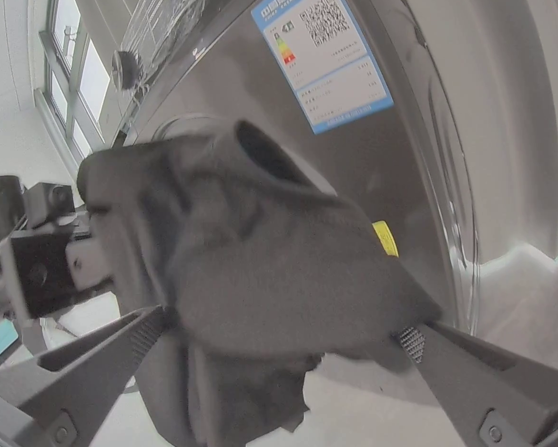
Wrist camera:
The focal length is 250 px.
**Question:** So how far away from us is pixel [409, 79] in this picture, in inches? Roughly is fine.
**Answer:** Depth: 6 inches.

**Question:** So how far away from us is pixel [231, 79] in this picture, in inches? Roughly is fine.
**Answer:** Depth: 8 inches.

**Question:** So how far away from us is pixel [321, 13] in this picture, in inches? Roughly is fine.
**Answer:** Depth: 5 inches.

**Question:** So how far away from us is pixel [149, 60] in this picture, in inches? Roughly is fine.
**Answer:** Depth: 9 inches.

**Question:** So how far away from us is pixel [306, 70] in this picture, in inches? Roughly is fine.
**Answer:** Depth: 6 inches.

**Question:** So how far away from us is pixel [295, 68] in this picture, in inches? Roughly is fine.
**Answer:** Depth: 6 inches.

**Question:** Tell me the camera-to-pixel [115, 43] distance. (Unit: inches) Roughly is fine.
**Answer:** The camera is 32 inches from pixel [115, 43].

